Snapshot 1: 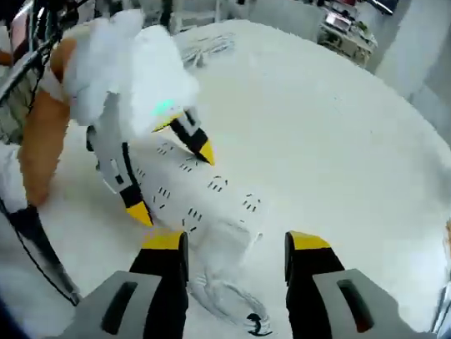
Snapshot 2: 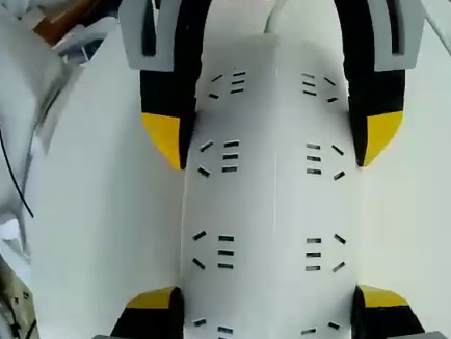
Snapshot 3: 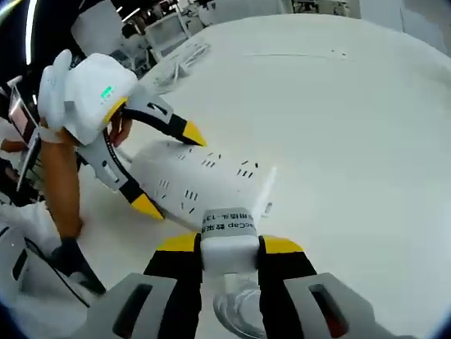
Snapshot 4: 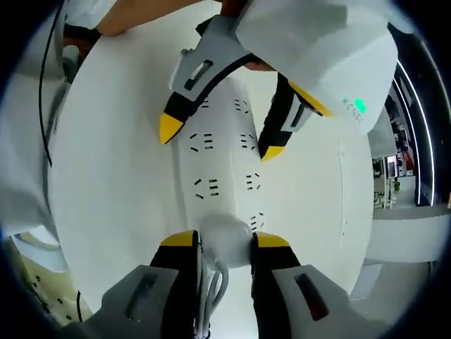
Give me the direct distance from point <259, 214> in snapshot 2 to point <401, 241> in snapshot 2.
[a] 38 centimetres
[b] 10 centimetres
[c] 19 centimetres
b
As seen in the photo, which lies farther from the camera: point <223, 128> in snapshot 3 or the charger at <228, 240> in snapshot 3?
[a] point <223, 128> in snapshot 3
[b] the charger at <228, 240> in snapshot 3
a
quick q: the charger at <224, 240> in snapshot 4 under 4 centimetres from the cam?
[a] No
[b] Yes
a
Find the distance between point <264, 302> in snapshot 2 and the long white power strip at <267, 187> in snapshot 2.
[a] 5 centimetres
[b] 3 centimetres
a
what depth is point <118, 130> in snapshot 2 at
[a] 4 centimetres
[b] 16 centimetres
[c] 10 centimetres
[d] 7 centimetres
b
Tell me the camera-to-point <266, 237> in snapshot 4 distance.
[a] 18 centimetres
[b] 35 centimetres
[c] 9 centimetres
c
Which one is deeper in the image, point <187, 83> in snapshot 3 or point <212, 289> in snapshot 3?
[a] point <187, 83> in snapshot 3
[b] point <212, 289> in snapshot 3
a
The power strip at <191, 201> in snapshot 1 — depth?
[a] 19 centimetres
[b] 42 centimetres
a
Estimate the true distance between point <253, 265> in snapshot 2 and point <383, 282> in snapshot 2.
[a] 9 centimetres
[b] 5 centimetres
a
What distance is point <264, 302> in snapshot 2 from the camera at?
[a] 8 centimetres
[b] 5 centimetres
a
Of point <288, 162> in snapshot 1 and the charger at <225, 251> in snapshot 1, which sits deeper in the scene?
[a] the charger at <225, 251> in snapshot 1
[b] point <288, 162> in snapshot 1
b
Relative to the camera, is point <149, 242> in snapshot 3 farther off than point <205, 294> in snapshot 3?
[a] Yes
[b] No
a
